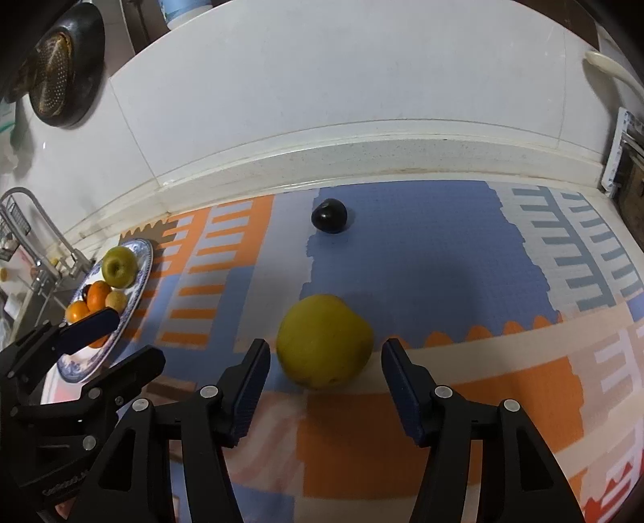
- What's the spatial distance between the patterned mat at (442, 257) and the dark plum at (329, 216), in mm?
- That's roughly 97 mm.
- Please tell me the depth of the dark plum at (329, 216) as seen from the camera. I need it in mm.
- 200 mm or so.
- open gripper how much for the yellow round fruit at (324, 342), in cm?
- 4.6 cm wide.
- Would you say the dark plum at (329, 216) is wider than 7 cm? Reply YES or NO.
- NO
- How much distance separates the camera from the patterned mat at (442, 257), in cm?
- The depth is 17.5 cm.
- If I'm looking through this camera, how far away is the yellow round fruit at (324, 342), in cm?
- Approximately 10.5 cm.
